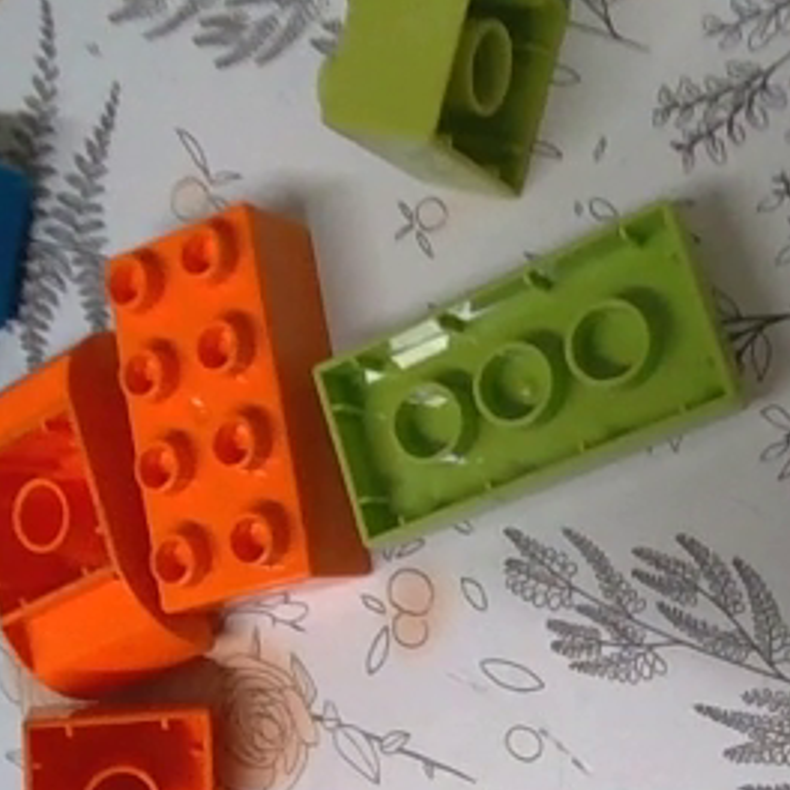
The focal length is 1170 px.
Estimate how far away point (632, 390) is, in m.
0.176
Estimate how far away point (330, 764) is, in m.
0.208
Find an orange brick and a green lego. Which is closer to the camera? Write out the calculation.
Orange brick: pixel (219, 300), depth ≈ 19.3 cm
Green lego: pixel (438, 76), depth ≈ 16.2 cm
Compare the depths: 16.2 < 19.3
Closer to the camera: green lego
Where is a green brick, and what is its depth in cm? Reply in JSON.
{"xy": [591, 354], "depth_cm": 17.7}
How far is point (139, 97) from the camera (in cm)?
22.5
